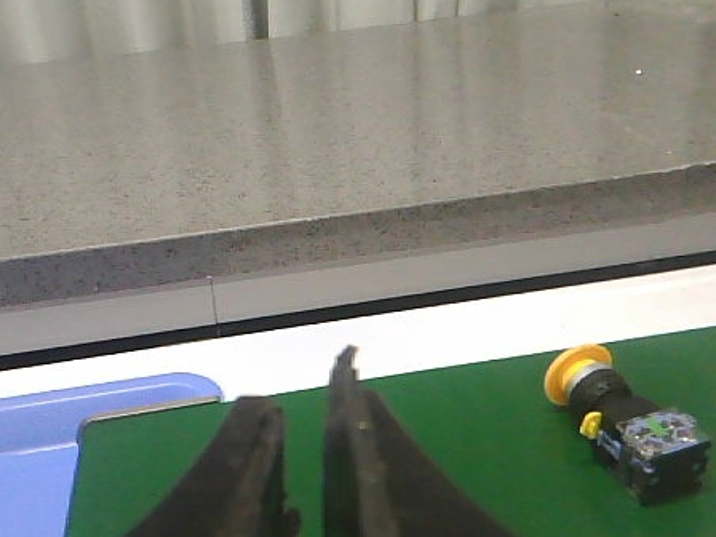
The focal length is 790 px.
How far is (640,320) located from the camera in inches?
24.26

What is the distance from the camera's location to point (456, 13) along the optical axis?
1140mm

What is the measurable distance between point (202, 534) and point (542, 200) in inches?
22.38

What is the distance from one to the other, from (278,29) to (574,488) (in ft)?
2.84

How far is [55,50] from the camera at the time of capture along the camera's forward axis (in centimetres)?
104.7

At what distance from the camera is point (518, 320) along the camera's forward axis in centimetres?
62.1

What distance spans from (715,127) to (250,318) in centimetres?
43.1

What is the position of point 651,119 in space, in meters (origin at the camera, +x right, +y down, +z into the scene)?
(0.262, -0.134, 0.732)

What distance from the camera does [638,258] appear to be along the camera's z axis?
0.67 metres

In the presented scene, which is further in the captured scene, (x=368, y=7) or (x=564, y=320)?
(x=368, y=7)

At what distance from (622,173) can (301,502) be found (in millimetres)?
389

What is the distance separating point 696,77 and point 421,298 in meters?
0.41

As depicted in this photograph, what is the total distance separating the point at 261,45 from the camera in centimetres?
107.2

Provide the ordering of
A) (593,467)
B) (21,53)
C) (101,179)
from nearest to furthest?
(593,467) → (101,179) → (21,53)

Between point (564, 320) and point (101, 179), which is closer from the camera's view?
point (564, 320)

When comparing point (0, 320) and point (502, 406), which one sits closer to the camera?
point (502, 406)

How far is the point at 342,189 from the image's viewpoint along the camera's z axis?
0.63 meters

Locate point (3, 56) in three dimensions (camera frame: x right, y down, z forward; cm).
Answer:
(-47.5, -28.4, 103.4)

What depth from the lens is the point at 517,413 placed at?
41.3 centimetres

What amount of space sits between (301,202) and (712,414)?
1.056ft

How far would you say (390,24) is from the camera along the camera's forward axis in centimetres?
112.5

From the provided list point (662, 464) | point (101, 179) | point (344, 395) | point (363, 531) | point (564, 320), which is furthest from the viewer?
point (101, 179)

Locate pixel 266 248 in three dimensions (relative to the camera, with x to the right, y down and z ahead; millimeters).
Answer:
(-69, -15, 585)
